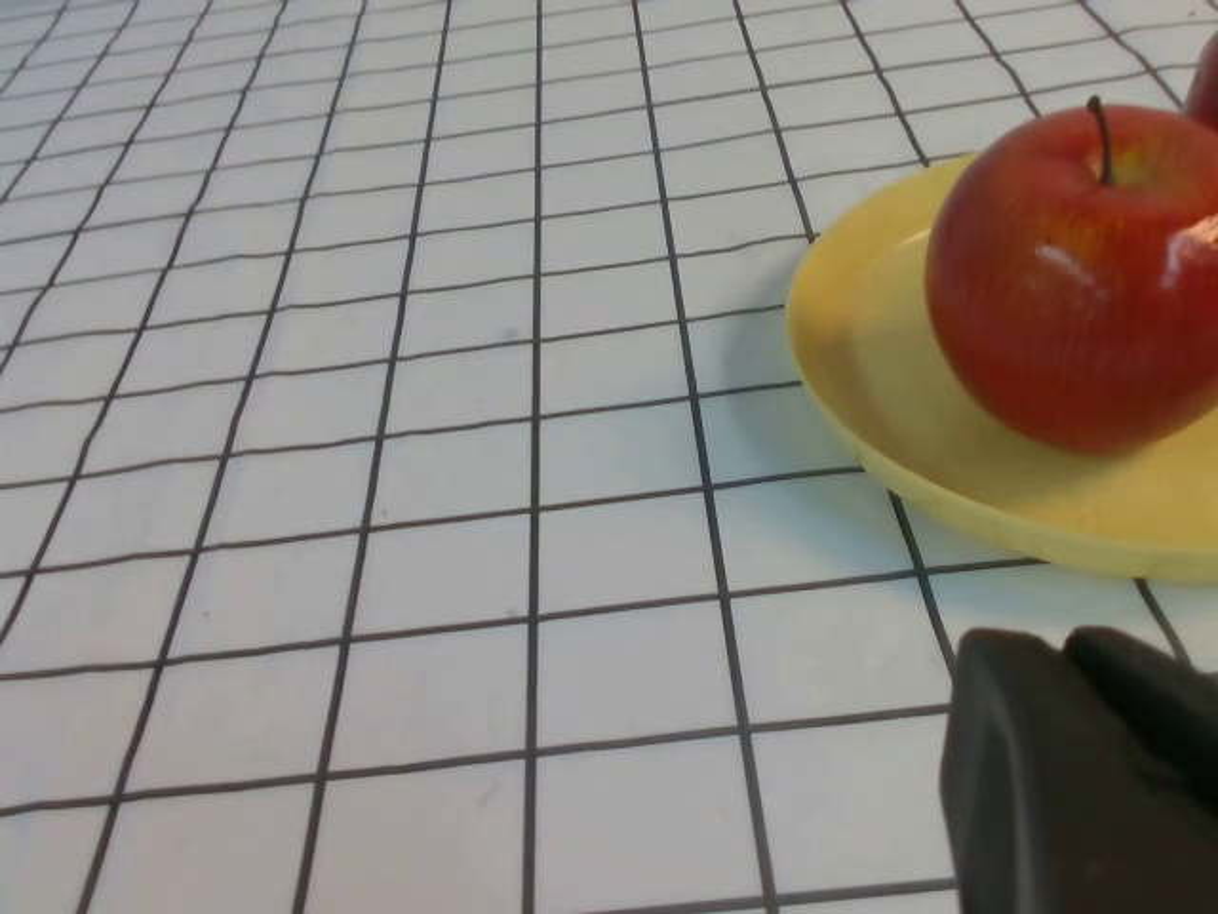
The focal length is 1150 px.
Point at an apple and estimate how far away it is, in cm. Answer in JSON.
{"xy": [1072, 256], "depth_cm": 25.5}
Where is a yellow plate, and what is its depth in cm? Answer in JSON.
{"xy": [1135, 515], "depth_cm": 28.7}
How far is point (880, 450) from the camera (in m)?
0.314
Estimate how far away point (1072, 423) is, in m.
0.275
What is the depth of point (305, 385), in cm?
38.6
